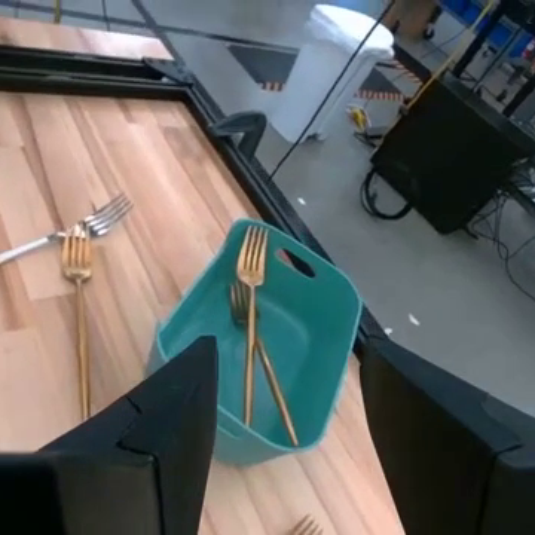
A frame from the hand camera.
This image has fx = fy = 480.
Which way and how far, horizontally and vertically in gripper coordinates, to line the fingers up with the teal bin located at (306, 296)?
1.9 inches right / 5.6 inches down
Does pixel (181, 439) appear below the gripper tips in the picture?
yep
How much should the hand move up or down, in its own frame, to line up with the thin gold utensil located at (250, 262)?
4.0 inches down
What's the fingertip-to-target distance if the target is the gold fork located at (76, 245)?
15.7 inches
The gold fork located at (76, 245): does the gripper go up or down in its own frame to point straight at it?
down
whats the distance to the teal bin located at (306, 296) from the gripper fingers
15.2 inches
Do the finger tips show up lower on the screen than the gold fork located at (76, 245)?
yep
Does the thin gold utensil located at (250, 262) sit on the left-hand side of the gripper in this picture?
yep
